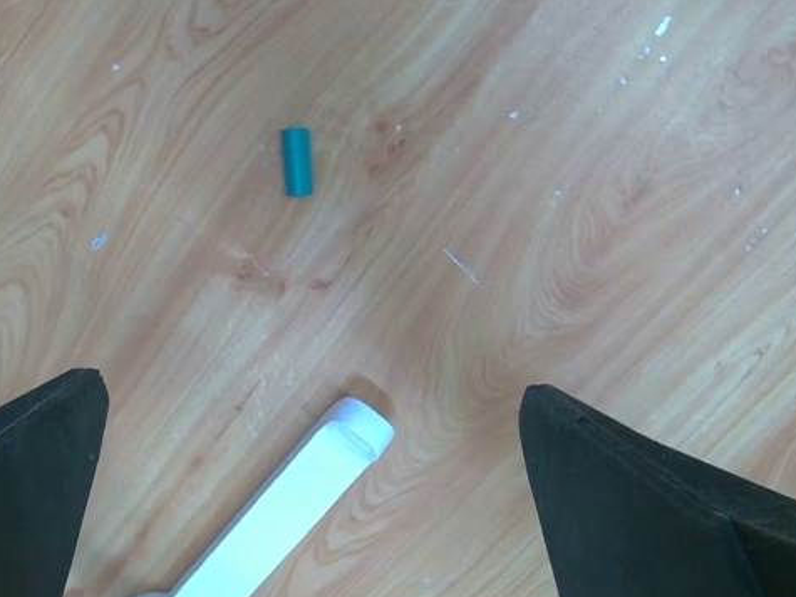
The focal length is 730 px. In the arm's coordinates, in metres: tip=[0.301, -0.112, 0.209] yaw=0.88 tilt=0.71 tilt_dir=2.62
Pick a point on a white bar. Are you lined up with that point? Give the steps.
White bar: pixel (344, 446)
Going straight down, the gripper lands at: (373, 268)
Offset right in the image ~ -0.009 m
Offset up in the image ~ -0.082 m
Image right, in the arm's axes = (cos(yaw), sin(yaw)) = (cos(0.88), sin(0.88)) = (0.637, 0.771)
Image up, in the arm's axes = (-sin(yaw), cos(yaw)) = (-0.771, 0.637)
Move = offset right * image right + offset up * image up = -0.009 * (0.637, 0.771) + (-0.082) * (-0.771, 0.637) = (0.057, -0.059) m
Goal = tip + move = (0.301, -0.112) + (0.057, -0.059) = (0.358, -0.171) m
Length of the move = sqrt(0.057**2 + (-0.059)**2) = 0.082 m
Lined up (within 0.02 m)? 0.082 >= 0.02, so no
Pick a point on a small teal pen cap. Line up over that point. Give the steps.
Small teal pen cap: pixel (295, 140)
Going straight down, the gripper lands at: (373, 268)
Offset right in the image ~ -0.036 m
Offset up in the image ~ 0.057 m
Image right, in the arm's axes = (cos(yaw), sin(yaw)) = (cos(0.88), sin(0.88)) = (0.637, 0.771)
Image up, in the arm's axes = (-sin(yaw), cos(yaw)) = (-0.771, 0.637)
Move = offset right * image right + offset up * image up = -0.036 * (0.637, 0.771) + 0.057 * (-0.771, 0.637) = (-0.067, 0.009) m
Goal = tip + move = (0.301, -0.112) + (-0.067, 0.009) = (0.234, -0.103) m
Length of the move = sqrt((-0.067)**2 + 0.009**2) = 0.068 m
Lined up to begin with (within 0.02 m)? 0.068 >= 0.02, so no
